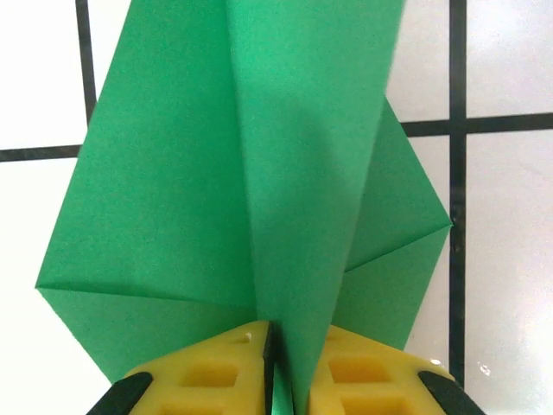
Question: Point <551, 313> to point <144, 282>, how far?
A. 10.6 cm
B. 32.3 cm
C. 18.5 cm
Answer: A

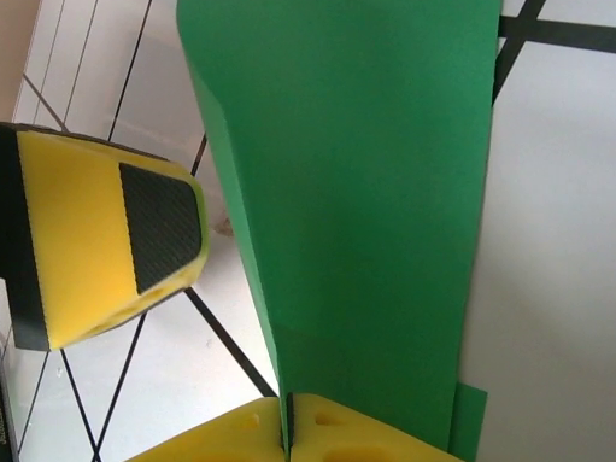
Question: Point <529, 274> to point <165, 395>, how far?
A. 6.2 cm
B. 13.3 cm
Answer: B

